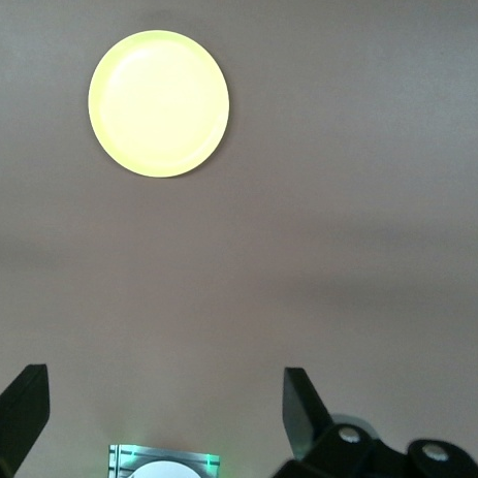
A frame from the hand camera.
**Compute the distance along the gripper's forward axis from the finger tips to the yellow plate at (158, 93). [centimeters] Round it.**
approx. 39cm

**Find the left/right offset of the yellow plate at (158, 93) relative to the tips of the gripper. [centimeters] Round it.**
4cm left

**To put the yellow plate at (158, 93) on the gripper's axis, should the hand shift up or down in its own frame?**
up

